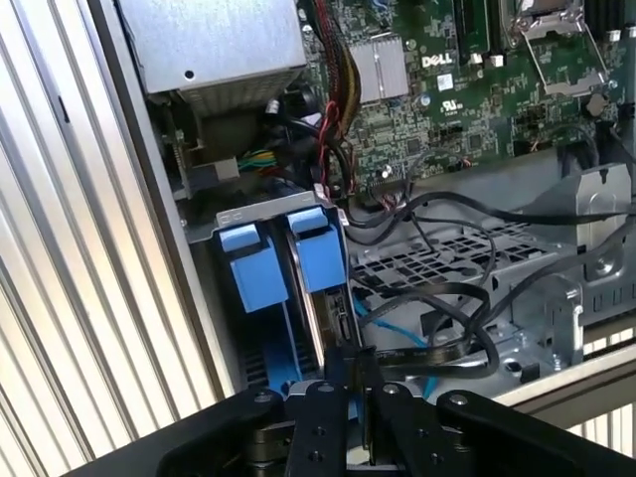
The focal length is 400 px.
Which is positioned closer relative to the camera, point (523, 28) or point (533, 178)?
point (523, 28)

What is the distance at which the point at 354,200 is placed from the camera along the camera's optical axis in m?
0.328

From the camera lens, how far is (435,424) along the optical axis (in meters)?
0.088

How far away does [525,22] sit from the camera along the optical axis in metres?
0.319

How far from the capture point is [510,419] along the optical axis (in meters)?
0.092

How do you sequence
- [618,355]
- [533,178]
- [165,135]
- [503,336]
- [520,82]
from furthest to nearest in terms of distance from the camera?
[533,178]
[520,82]
[503,336]
[618,355]
[165,135]

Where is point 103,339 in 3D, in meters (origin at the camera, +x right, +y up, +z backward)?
(-0.179, -0.080, -0.328)

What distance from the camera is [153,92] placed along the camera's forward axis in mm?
146

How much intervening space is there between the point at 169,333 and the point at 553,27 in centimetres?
41.3

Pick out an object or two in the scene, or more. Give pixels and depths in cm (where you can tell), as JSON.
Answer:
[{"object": "black wire", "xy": [437, 348]}, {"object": "disk", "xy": [310, 316], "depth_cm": 19.7}, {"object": "loose blue wire", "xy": [405, 331]}]

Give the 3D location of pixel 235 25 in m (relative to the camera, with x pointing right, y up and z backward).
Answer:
(-0.031, 0.082, -0.146)

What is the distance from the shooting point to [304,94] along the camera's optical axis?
0.264m

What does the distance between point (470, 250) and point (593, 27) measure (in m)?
0.222

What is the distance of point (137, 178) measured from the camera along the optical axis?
310mm

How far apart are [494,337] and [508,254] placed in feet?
0.222

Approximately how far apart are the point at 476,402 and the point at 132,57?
6.24 inches

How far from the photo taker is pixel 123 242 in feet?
1.040

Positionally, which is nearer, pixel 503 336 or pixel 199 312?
pixel 199 312
